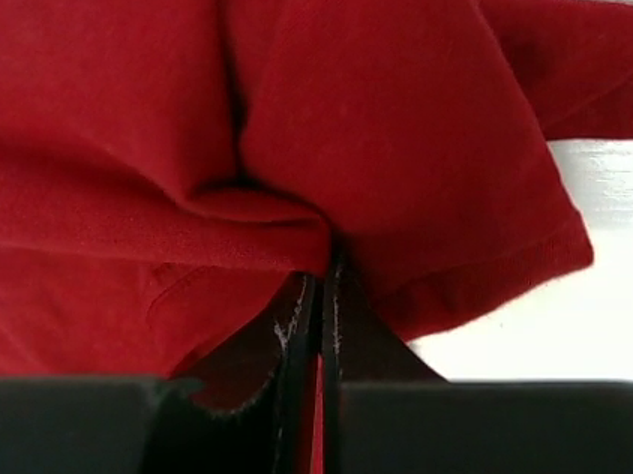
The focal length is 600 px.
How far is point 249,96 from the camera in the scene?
136 mm

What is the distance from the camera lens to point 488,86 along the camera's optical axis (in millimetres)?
120

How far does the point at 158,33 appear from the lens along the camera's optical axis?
0.130 meters

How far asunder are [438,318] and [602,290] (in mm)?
46

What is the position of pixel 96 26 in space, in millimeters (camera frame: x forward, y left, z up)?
(134, 50, 48)

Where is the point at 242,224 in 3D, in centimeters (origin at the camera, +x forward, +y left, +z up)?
(15.3, 1.9, 0.3)

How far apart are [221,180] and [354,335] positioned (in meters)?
0.067

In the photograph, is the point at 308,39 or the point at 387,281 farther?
the point at 387,281

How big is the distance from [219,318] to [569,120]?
0.113m

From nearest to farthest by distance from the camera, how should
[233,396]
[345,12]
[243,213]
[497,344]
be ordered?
[233,396] < [345,12] < [243,213] < [497,344]

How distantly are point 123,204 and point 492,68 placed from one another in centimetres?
10.0

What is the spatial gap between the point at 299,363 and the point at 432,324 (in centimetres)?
6.7

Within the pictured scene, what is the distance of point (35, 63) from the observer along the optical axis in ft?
0.479

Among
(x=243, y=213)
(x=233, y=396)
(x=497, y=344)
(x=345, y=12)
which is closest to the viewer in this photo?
(x=233, y=396)

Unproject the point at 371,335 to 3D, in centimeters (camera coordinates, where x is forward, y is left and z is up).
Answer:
(9.5, -0.9, -1.6)

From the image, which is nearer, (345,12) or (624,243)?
(345,12)

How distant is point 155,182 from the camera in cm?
15.3

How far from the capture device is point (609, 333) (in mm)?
164

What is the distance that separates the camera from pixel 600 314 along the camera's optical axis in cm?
16.1

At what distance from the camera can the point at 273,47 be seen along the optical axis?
0.126 meters

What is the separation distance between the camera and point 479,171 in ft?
0.427

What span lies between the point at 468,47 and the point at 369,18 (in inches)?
0.82

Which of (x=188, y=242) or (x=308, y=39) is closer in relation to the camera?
(x=308, y=39)
